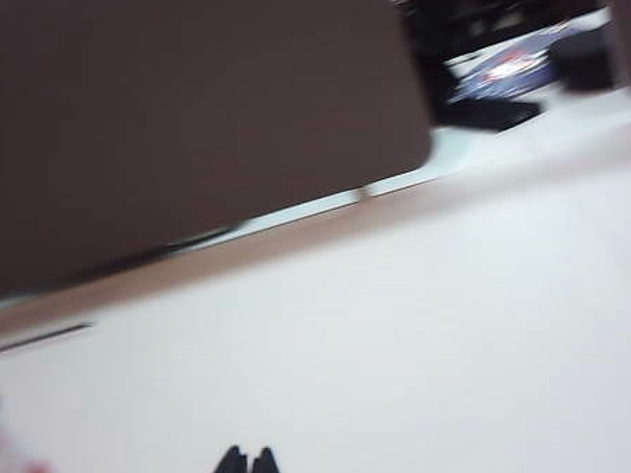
Say which is nearer to the lens: the point at (93, 419) or the point at (218, 57).
point at (93, 419)

How far is the point at (72, 345) beyond the point at (580, 372) as seen from the camera (meters)?
0.296

What's the distance from my viewpoint to the point at (78, 235) (meters)?
0.800

Tell me how far into the scene the point at (104, 50) sits, measured from the camera. (Unit: meters)
0.681

